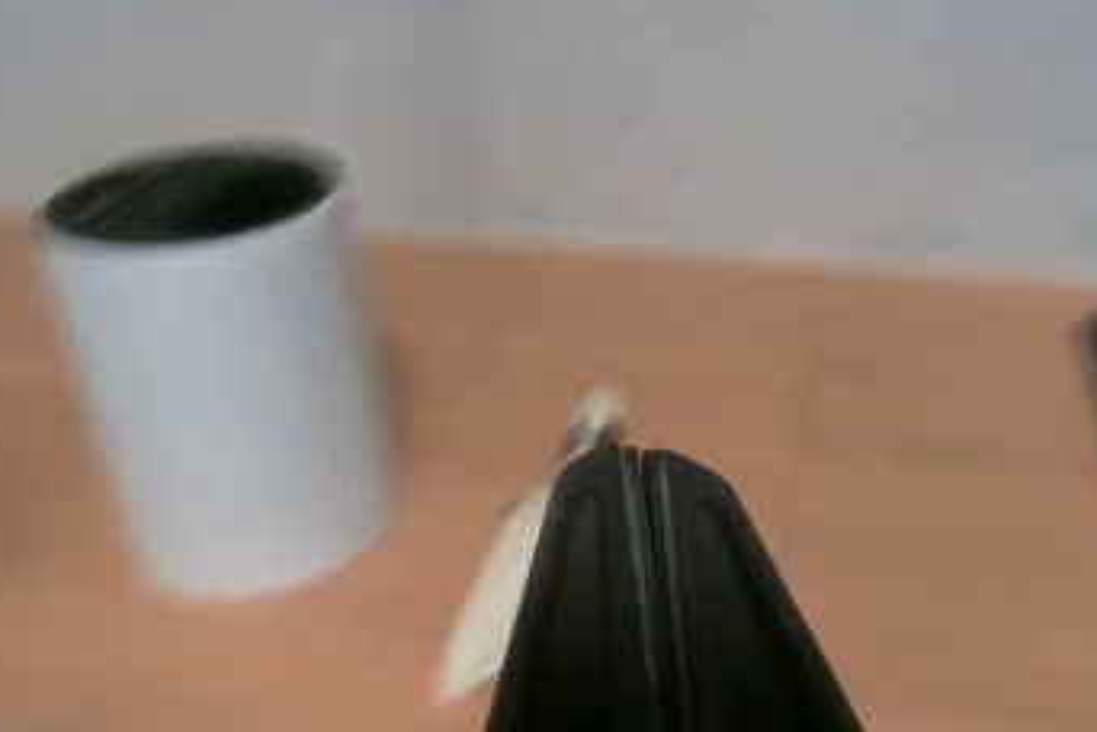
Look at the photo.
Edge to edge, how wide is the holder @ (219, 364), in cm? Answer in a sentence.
The true width of the holder @ (219, 364) is 13.5 centimetres.
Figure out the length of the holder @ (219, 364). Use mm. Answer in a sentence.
End to end, the holder @ (219, 364) spans about 227 millimetres.
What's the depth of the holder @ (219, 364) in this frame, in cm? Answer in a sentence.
The holder @ (219, 364) is at a depth of 45.7 centimetres.
